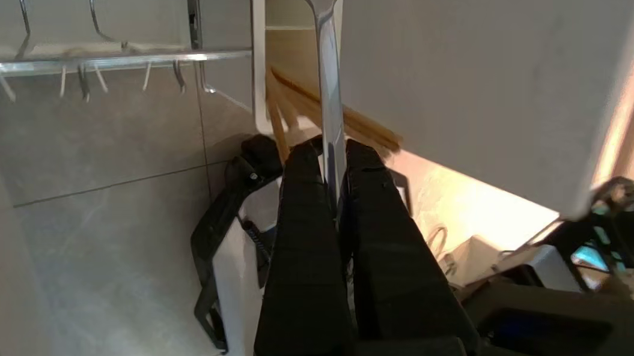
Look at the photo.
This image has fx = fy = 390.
- Looking at this photo, what's the depth of the surface at [283, 107]? Tell me briefly.
- Somewhere near 32.3 cm.
- Is the surface at [198, 117] farther from the camera than the surface at [532, 193], or is it the other way around? Answer in a sentence.
- The surface at [198, 117] is the more distant one.
- the depth at the surface at [576, 278]? Answer in a sentence.
- Its depth is about 59.8 cm.
- How far off is the surface at [497, 171] from whoever took this picture? Answer in a sentence.
- It's about 26.2 cm away.
- How far apart, point to point, are the surface at [576, 278] and the surface at [232, 266]? Answer in a sentence.
- They're about 58.5 cm apart.
- What is the depth value of the surface at [361, 11]? Tell me briefly.
- About 32.8 cm from the camera.
- How far is the surface at [232, 266] from where the picture was taken? Tell me briefly.
- 76.9 cm, roughly.
- If I drew a straight line from the surface at [198, 117] to the surface at [283, 107], how long would it be? Tell me briefly.
- Estimated: 52.4 cm.
